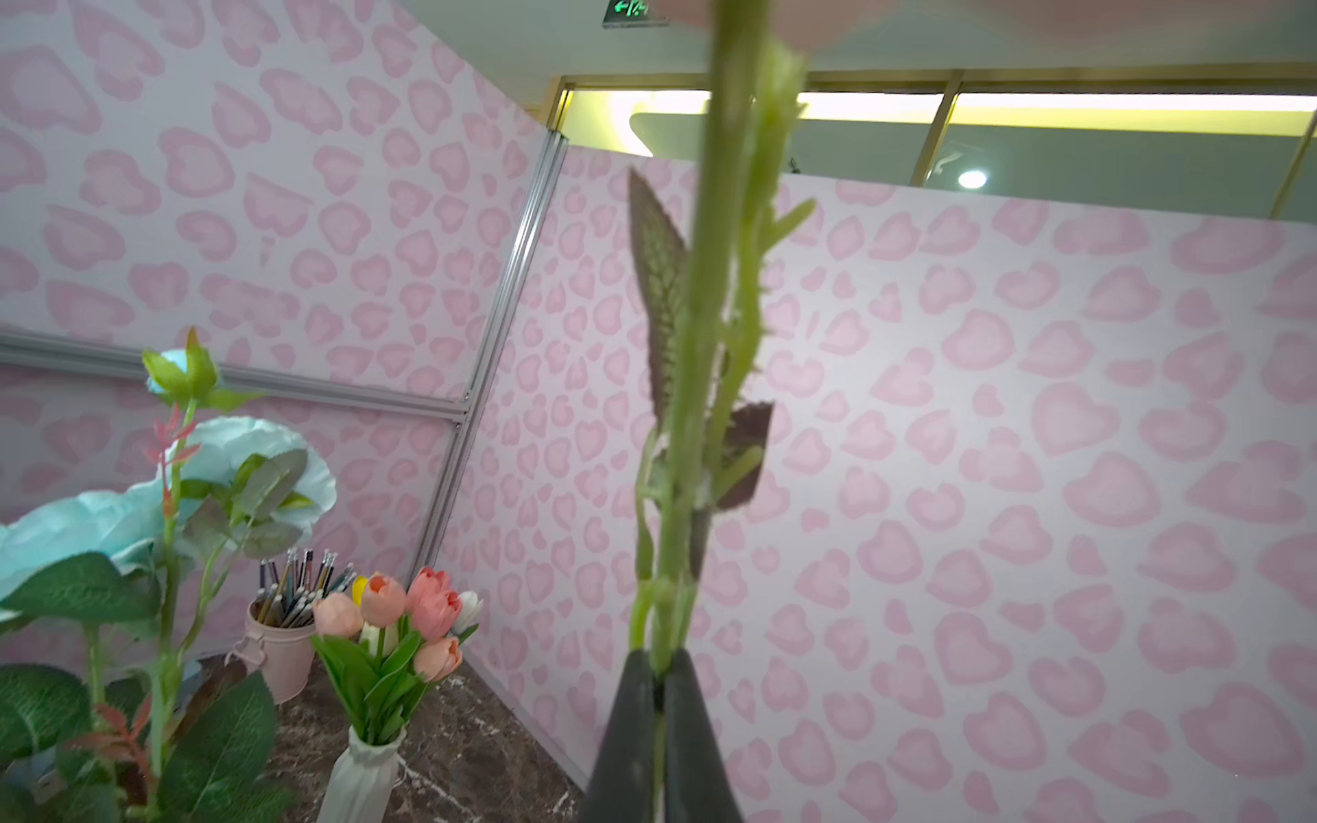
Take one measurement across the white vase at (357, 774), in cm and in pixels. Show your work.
Actual span ≈ 6.0 cm
Endpoints: (333, 766), (393, 786)
Span in the image = √((393 - 333)² + (786 - 766)²) = 63 px
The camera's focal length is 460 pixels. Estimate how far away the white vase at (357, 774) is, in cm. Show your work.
Depth = focal length × actual span / span in the image = 460 × 6.0 / 63 = 43.8 cm
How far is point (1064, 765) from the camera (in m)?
0.468
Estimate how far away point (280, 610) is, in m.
0.625
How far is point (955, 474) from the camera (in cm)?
54.9
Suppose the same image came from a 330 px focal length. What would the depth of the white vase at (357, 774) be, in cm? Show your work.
Depth = focal length × actual span / span in the image = 330 × 6.0 / 63 = 31.4 cm
